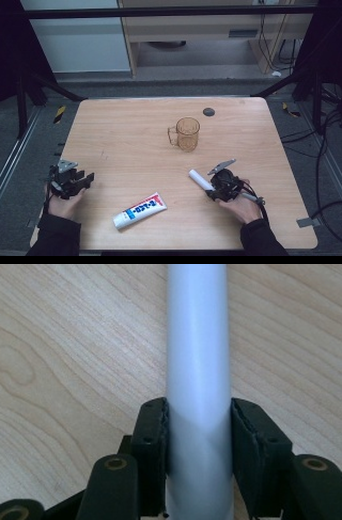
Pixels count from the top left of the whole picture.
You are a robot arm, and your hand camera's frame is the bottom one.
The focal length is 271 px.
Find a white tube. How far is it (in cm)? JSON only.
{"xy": [199, 377], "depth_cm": 8.9}
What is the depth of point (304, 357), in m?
0.120
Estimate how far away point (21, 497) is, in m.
0.113
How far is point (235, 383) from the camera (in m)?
0.119
